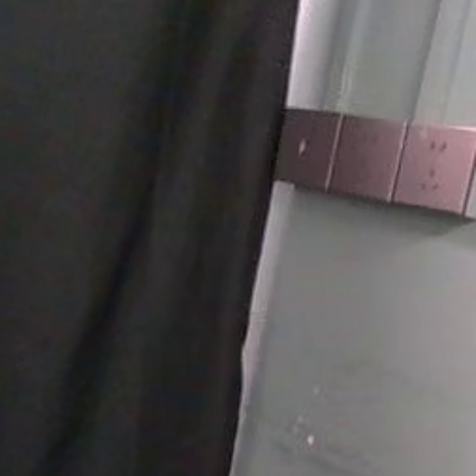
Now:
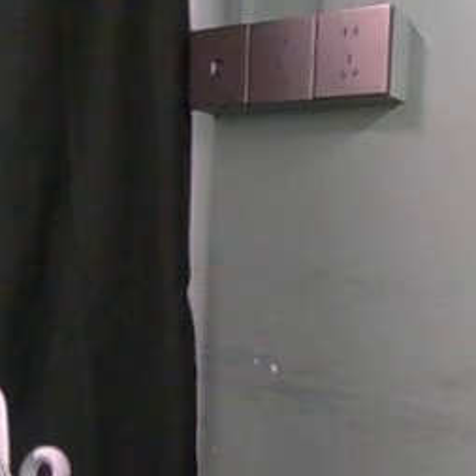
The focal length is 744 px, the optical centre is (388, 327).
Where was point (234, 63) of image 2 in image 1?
[322, 147]
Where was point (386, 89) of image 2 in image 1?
[462, 208]
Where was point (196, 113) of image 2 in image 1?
[278, 183]
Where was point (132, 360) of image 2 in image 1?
[180, 406]
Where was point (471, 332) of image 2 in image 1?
out of view
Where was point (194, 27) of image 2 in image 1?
[290, 104]
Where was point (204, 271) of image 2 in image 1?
[261, 331]
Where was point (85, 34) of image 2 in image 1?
[188, 99]
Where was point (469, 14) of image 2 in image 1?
out of view
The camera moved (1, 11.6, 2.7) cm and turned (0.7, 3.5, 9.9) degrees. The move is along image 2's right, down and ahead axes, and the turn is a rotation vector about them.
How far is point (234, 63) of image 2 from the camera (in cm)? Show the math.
Same point in image 1: (322, 147)
Lens distortion: small
Corrected for the turn = (322, 147) rotated by (-0.7, -3.5, -9.9) degrees = (247, 173)
Shift in y = 173 - 63 = 110 px
Pixels from centre = 173 - 327 = -154 px
Depth = (focal length * move down - pixels from centre * move ahead) / shift = (744 * 11.6 - (-154) * 2.7) / 110 = (8630.4 - (-415.8)) / 110 = 9046.2 / 110 = 82.2 cm
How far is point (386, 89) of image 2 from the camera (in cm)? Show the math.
Same point in image 1: (462, 208)
Lens distortion: small
Corrected for the turn = (462, 208) rotated by (-0.7, -3.5, -9.9) degrees = (396, 211)
Shift in y = 211 - 89 = 122 px
Pixels from centre = 211 - 327 = -116 px
Depth = (focal length * move down - pixels from centre * move ahead) / shift = (744 * 11.6 - (-116) * 2.7) / 122 = (8630.4 - (-313.2)) / 122 = 8943.6 / 122 = 73.3 cm
